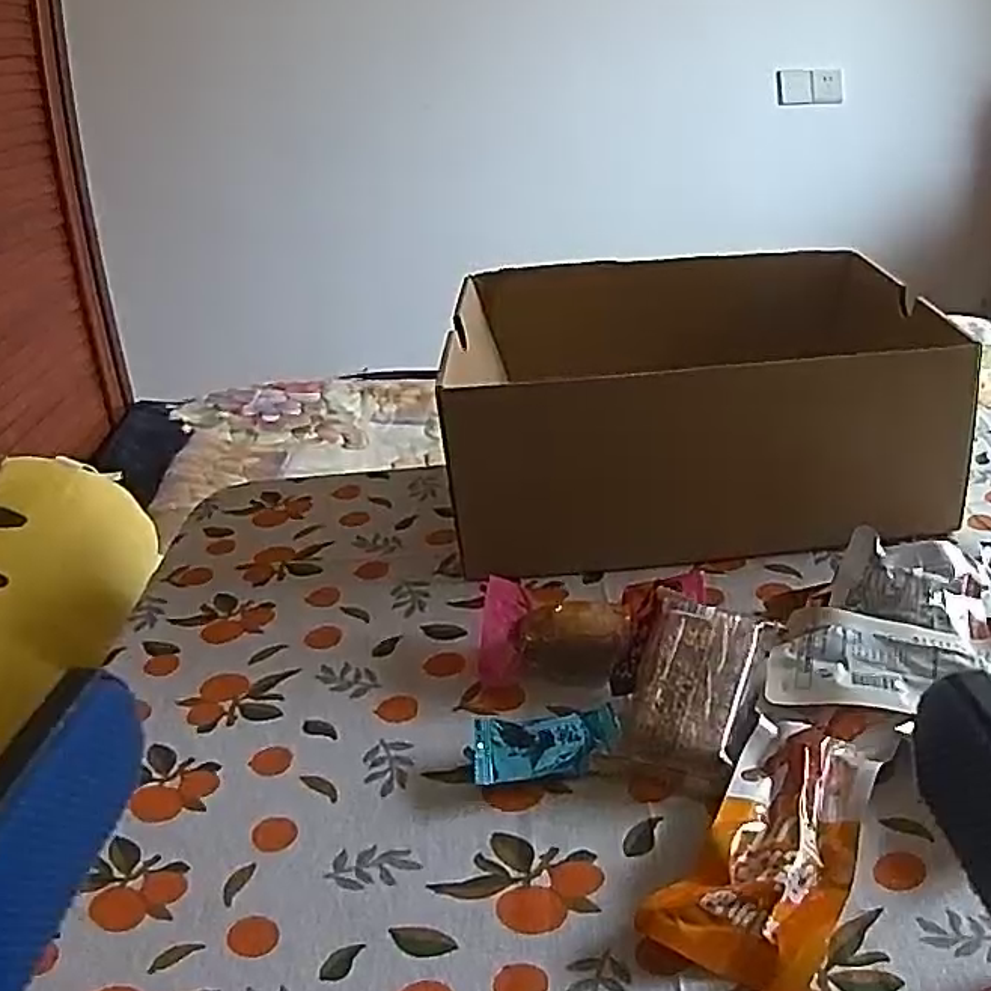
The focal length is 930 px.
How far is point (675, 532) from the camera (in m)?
0.515
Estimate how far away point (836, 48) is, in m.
2.099
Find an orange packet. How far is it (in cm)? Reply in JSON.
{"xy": [765, 862], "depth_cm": 30.0}
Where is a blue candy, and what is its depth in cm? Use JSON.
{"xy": [538, 747], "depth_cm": 37.5}
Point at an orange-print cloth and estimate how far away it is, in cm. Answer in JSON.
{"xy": [389, 907], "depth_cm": 31.4}
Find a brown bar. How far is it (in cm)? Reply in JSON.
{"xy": [696, 673], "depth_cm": 38.4}
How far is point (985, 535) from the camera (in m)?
0.517
